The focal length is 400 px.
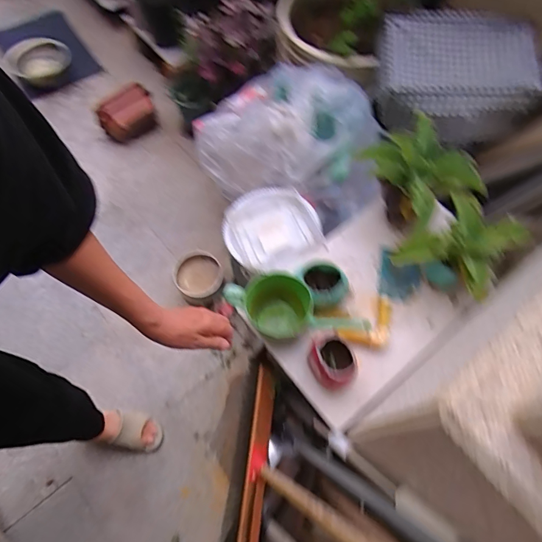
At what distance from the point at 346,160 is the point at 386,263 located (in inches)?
15.46

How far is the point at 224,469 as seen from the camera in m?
1.11

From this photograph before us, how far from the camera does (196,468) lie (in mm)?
1116

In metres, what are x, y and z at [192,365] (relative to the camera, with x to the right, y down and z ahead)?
(-0.243, 0.290, 1.245)

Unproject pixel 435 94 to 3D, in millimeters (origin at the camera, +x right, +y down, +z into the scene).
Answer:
(479, -514, 1176)

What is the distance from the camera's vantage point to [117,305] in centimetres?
52.1

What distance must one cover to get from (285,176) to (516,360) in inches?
34.73

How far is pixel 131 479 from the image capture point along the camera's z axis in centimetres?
109.6

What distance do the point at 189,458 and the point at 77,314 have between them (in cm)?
59.0

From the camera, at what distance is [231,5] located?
1.33 meters

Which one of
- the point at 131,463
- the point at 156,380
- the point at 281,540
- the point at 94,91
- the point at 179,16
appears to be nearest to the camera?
the point at 281,540

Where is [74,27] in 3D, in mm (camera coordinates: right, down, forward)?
(-946, -1171, 1942)

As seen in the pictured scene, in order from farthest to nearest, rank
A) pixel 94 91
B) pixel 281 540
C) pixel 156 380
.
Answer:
1. pixel 94 91
2. pixel 156 380
3. pixel 281 540

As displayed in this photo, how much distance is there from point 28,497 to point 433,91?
1603 mm

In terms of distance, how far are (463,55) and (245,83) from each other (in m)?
0.69

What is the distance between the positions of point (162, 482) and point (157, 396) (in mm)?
234

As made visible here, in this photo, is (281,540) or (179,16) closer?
(281,540)

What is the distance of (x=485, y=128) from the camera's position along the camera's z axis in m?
1.22

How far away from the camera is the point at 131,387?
1215 mm

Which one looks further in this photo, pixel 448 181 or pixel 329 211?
pixel 329 211

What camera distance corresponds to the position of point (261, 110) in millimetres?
1190

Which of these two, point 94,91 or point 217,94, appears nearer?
point 217,94

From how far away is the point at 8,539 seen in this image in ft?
3.37
